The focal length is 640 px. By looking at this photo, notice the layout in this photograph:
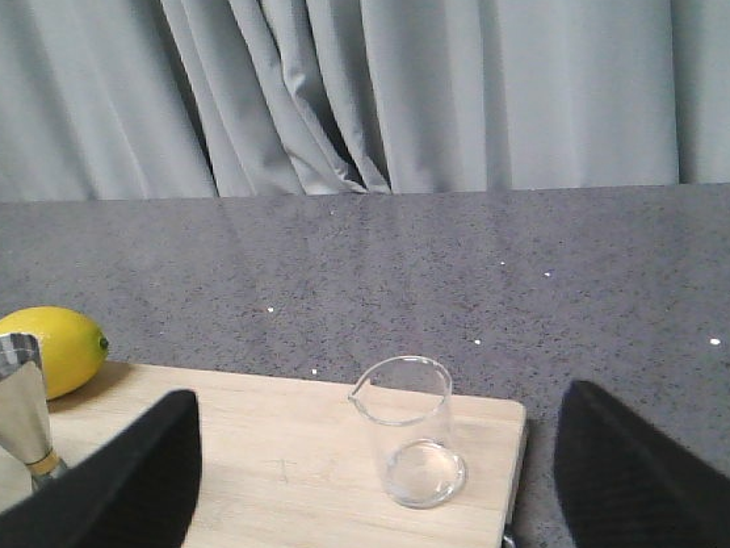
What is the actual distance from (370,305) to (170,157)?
0.402 m

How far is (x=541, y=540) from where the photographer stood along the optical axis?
321 millimetres

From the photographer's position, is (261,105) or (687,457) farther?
(261,105)

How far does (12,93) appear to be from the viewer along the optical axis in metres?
0.826

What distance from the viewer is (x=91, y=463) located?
0.286ft

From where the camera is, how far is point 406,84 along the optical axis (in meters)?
0.646

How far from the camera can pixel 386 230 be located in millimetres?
642

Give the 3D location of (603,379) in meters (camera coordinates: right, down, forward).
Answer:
(0.151, 0.067, 0.407)

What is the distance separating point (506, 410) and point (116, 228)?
1.871 feet

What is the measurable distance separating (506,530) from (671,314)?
0.222 meters

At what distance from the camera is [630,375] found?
405 mm

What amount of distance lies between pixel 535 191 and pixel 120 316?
0.421 metres

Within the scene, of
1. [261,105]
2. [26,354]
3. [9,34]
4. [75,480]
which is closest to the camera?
[75,480]

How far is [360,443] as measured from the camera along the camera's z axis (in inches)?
14.81

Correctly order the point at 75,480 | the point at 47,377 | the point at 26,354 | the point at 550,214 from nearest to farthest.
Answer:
the point at 75,480
the point at 26,354
the point at 47,377
the point at 550,214

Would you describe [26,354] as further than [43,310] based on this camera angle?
No

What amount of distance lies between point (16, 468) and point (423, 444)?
0.262m

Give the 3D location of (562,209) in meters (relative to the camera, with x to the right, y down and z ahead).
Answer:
(0.190, -0.062, 0.610)

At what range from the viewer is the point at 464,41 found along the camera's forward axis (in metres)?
0.624

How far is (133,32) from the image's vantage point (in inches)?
28.34

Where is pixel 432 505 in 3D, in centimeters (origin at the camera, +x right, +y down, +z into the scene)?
(3.4, 11.6, 32.8)

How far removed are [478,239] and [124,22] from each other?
461 mm

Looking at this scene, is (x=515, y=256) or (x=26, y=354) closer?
(x=26, y=354)
